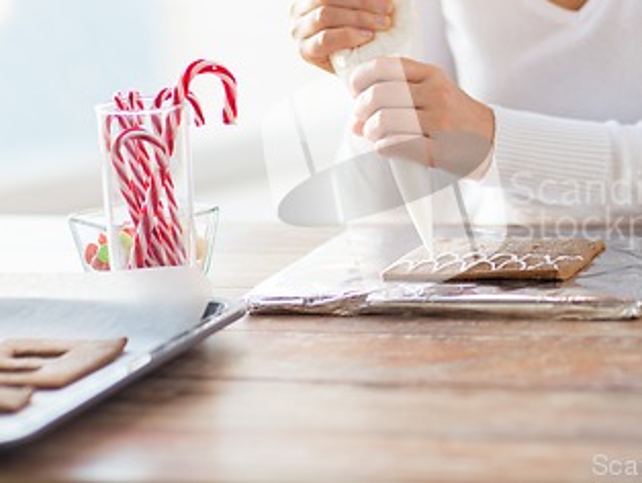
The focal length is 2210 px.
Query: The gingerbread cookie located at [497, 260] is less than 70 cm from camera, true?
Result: Nope.
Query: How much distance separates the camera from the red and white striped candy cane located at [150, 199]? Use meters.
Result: 1.653 m.
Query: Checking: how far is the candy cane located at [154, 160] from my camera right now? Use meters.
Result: 1.652 m.
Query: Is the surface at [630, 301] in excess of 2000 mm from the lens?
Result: Nope.
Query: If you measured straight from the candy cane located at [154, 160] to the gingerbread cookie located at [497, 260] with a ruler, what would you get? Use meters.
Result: 0.275 m.
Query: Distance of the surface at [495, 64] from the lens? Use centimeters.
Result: 221.2 cm.
